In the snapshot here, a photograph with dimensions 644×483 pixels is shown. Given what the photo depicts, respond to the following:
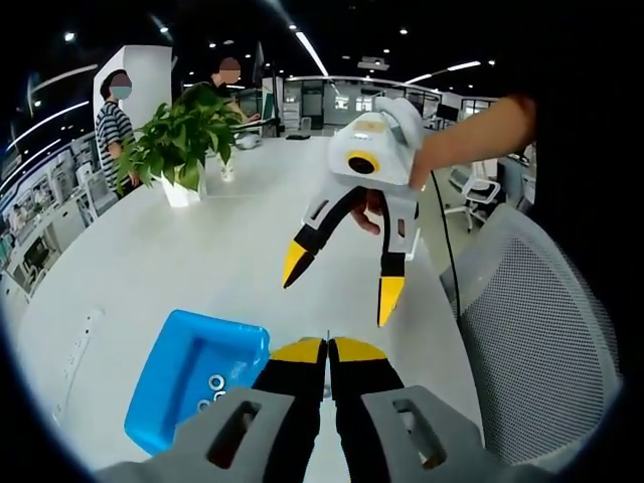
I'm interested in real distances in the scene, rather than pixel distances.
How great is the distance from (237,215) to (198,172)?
154mm

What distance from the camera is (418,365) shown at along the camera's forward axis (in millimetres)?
193

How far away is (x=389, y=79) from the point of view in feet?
13.484

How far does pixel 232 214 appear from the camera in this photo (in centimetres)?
47.2

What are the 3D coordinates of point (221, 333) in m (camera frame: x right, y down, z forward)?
(-0.109, 0.096, 0.190)

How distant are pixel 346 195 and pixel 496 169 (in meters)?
1.978

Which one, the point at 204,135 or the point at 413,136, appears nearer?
the point at 413,136

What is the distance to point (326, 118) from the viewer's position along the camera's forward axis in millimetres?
4837

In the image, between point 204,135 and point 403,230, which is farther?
point 204,135

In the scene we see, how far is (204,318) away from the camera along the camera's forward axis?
0.607 ft

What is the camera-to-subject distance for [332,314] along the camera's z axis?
25.9 centimetres

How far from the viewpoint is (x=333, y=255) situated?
356 millimetres

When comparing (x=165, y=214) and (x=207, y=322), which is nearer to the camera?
(x=207, y=322)

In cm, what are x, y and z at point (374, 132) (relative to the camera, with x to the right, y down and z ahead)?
(3.9, -8.6, 14.7)

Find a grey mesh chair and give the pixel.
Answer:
(532, 333)

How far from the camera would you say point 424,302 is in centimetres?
26.8

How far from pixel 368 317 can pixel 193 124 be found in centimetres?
52.8

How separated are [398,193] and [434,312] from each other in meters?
0.173
